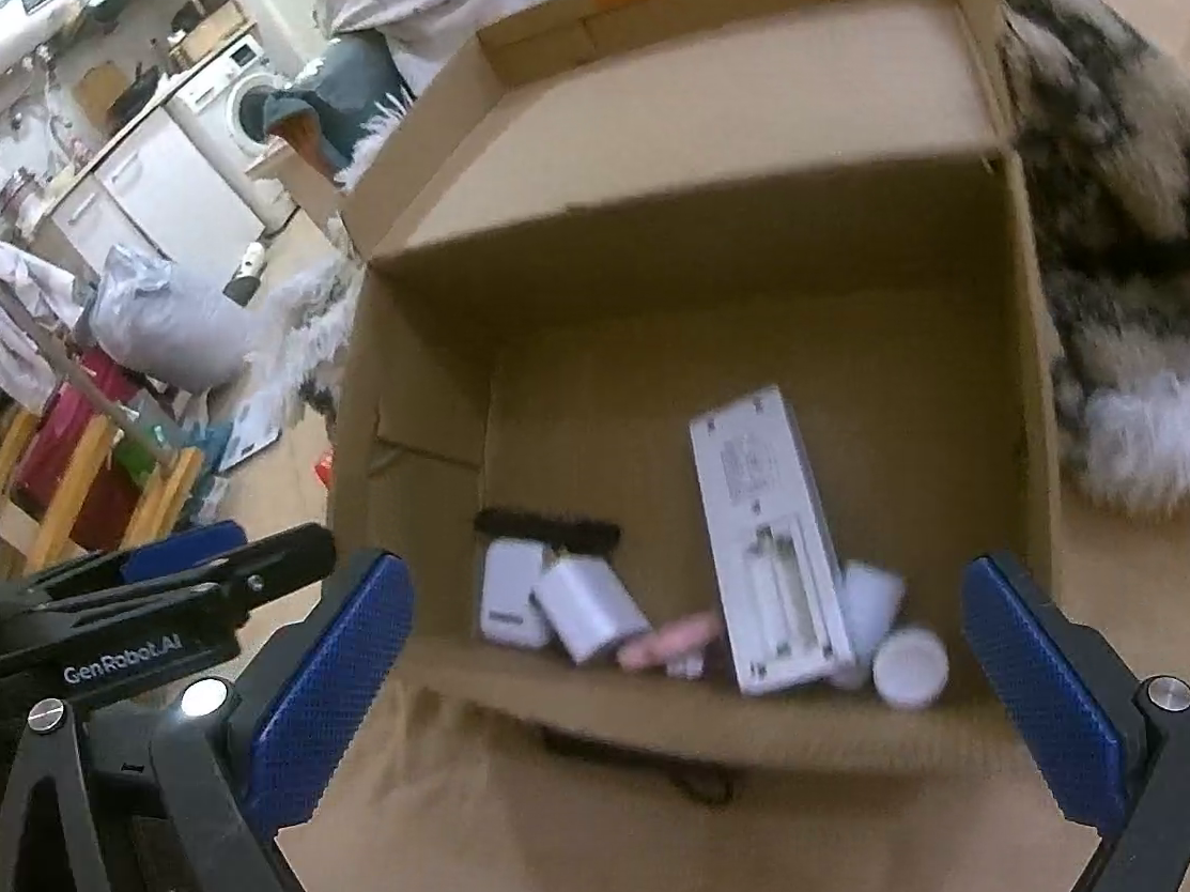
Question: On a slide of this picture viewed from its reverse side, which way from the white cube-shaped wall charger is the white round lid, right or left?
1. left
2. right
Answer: 1.

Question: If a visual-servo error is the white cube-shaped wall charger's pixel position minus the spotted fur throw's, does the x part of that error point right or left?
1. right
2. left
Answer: 2.

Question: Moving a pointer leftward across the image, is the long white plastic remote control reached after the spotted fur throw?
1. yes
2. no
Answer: 1.

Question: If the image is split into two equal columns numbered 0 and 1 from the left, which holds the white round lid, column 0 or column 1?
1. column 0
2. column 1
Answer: 2.

